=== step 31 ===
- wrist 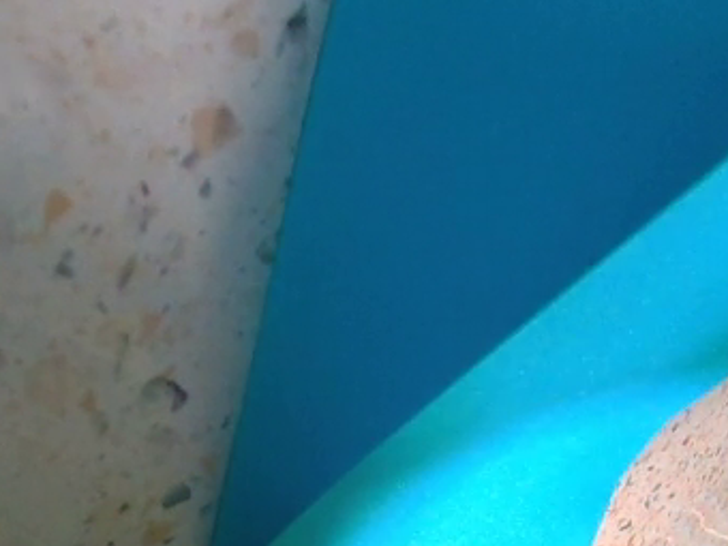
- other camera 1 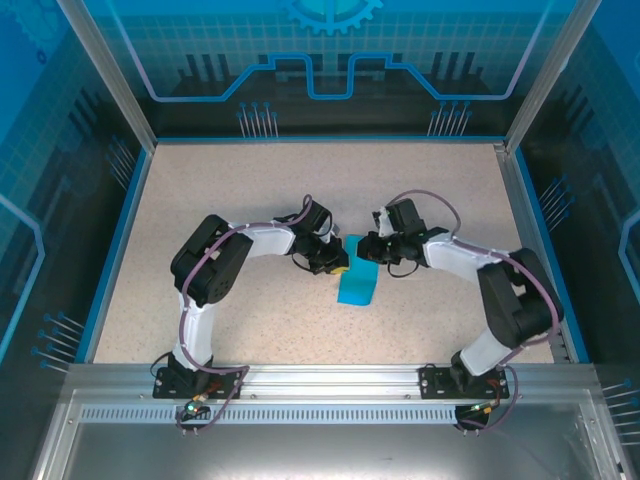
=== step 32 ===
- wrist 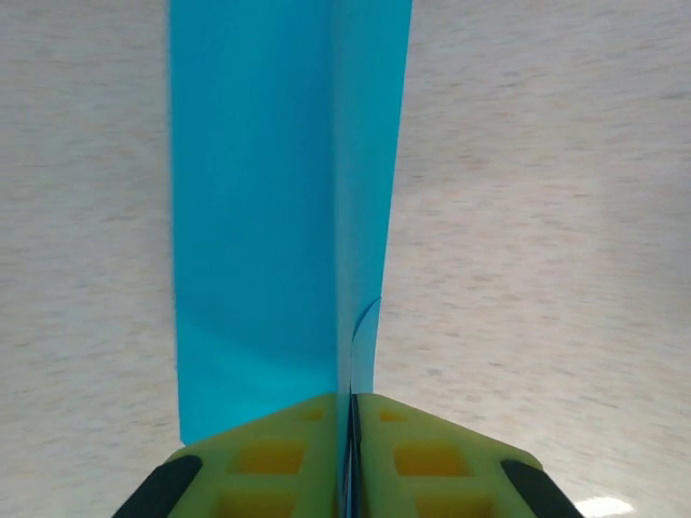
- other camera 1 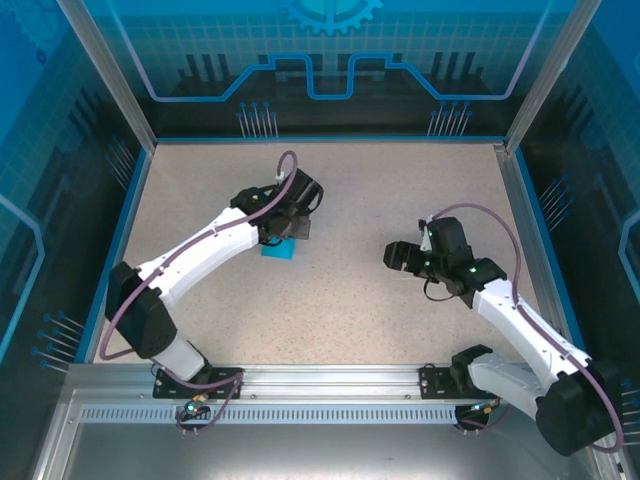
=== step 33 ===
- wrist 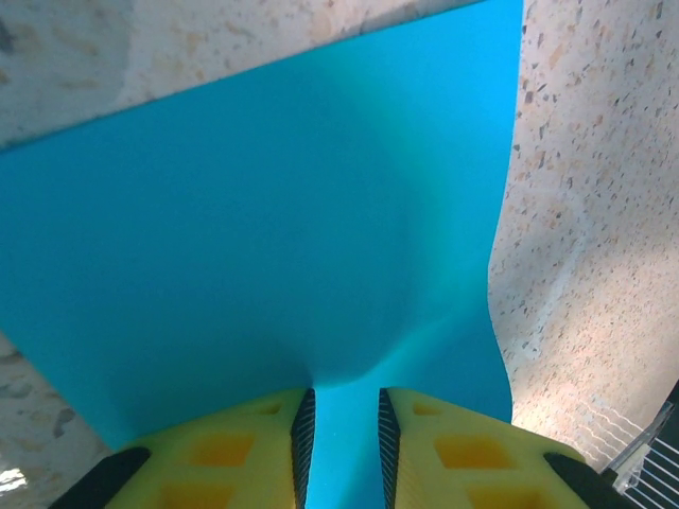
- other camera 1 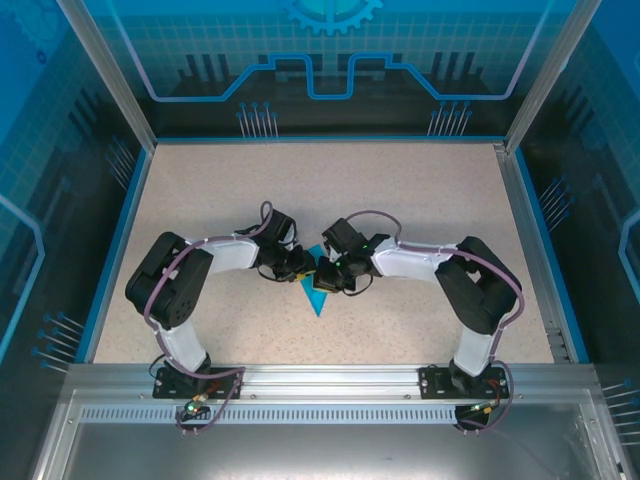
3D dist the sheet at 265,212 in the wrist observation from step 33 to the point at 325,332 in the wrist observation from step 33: 0.032 m
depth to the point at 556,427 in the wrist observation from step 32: 0.261 m
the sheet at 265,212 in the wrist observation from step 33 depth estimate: 0.067 m
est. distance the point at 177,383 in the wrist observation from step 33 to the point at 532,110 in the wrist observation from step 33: 0.098 m
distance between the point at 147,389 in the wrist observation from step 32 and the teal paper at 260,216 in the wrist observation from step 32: 0.137 m
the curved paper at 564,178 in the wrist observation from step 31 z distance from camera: 0.061 m
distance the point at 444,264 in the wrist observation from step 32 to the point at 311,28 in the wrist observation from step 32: 0.189 m
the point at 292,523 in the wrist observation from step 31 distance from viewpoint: 0.070 m
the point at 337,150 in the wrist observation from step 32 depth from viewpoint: 0.290 m
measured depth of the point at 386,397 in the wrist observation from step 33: 0.083 m
